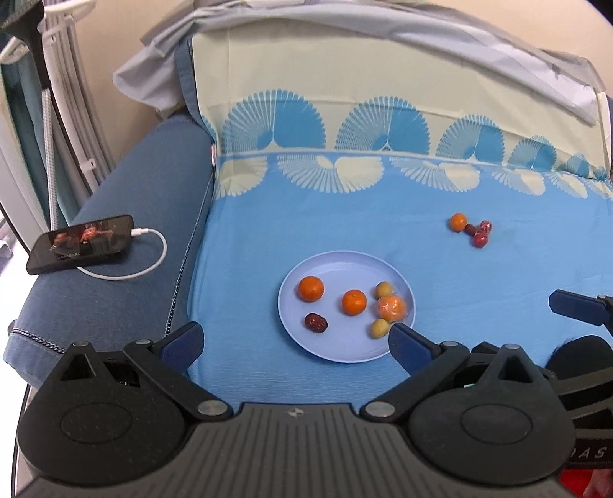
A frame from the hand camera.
Input: how much further back is point (466,108) compared to point (340,307)
Output: 22.6 cm
Input: What's the range from the camera to point (68,159)?
Output: 59.9 cm
Input: How far away from the viewer does point (442,291) sit?
Output: 43.3 cm
Input: Compute the depth of point (369,100) in camera coordinates.
Output: 64.6 cm
Input: How far from the camera would you say point (171,255) is?
Output: 40.1 cm
